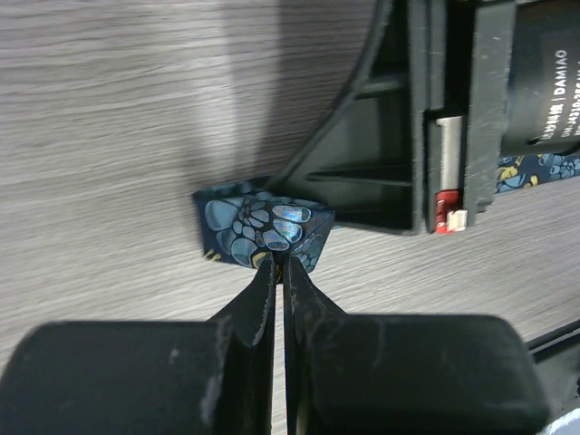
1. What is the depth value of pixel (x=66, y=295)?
Maybe 177 mm.
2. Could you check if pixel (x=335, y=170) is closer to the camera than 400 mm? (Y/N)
Y
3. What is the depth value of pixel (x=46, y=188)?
Depth: 160 mm.
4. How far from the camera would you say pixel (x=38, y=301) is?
Close to 173 mm.
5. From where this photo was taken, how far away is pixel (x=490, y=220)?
About 275 mm from the camera.
